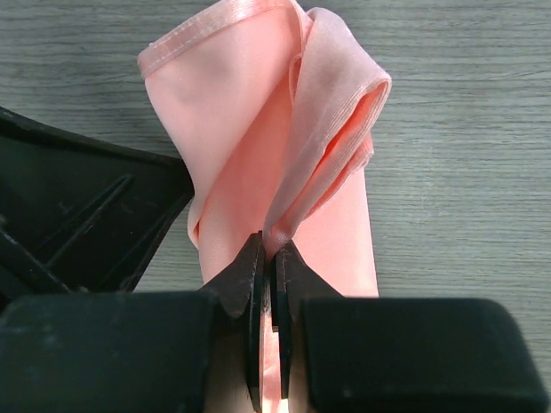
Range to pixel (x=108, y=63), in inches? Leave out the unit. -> 6.1
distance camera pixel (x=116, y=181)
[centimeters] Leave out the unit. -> 12.3
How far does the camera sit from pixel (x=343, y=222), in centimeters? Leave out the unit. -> 16.9
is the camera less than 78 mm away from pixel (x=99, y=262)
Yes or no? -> No.
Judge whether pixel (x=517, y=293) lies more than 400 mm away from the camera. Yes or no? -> No.
